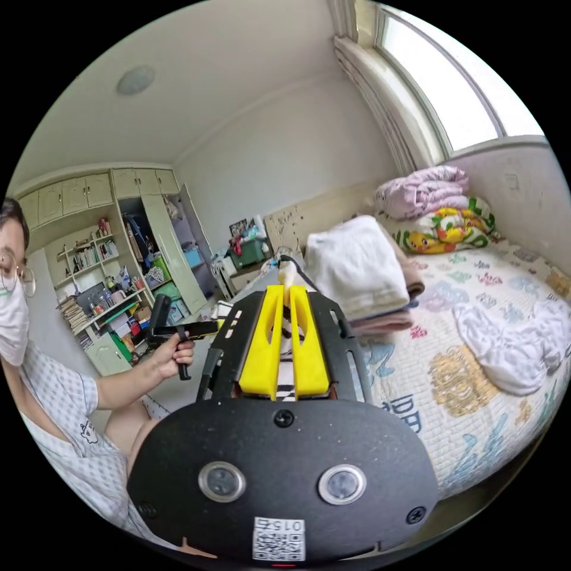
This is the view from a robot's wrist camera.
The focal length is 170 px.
the surface at 242,265 depth - 9 feet
real distance the surface at 177,215 to the surface at 234,204 - 4 feet
depth at the surface at 177,215 - 9 feet
the surface at 160,222 depth estimate - 8 feet
the surface at 193,184 depth - 9 feet
lens-to-surface at 294,239 distance - 9 feet
